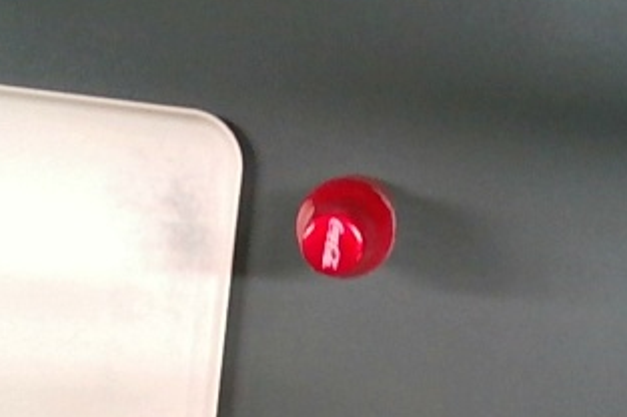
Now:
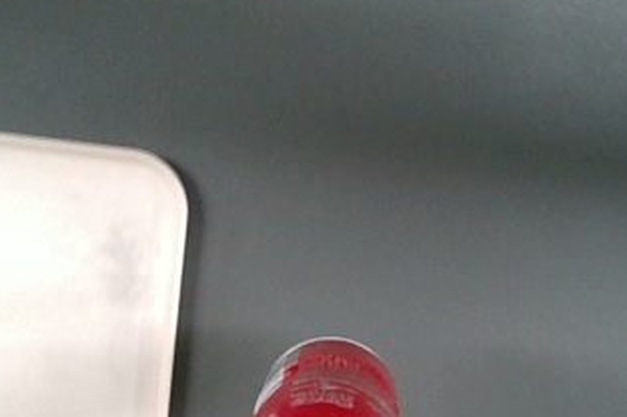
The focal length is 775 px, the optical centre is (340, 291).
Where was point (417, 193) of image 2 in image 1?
[454, 149]
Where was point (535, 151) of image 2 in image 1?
[565, 110]
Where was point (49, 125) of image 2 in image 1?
[116, 85]
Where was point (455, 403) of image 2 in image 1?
[487, 346]
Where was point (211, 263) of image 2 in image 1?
[263, 213]
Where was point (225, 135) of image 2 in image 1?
[277, 95]
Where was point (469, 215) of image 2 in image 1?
[502, 170]
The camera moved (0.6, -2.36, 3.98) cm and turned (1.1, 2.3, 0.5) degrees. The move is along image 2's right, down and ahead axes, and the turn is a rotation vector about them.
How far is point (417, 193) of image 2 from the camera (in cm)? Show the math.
Match in image 1: (454, 149)
Lens distortion: small
Corrected for the turn = (454, 149) rotated by (-1.1, -2.3, -0.5) degrees = (421, 164)
Shift in y = 164 - 193 = -29 px
Pixels from centre = 164 - 291 = -127 px
Depth = (focal length · move down - pixels from centre · move ahead) / shift = (775 · (-2.36) - (-127) · 3.98) / (-29) = (-1829 - (-505.46)) / (-29) = -1323.54 / (-29) = 45.6 cm
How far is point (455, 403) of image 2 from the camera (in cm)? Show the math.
Match in image 1: (487, 346)
Lens distortion: small
Corrected for the turn = (487, 346) rotated by (-1.1, -2.3, -0.5) degrees = (456, 359)
Shift in y = 359 - 403 = -44 px
Pixels from centre = 359 - 291 = 68 px
Depth = (focal length · move down - pixels from centre · move ahead) / shift = (775 · (-2.36) - 68 · 3.98) / (-44) = (-1829 - 270.64) / (-44) = -2099.64 / (-44) = 47.7 cm
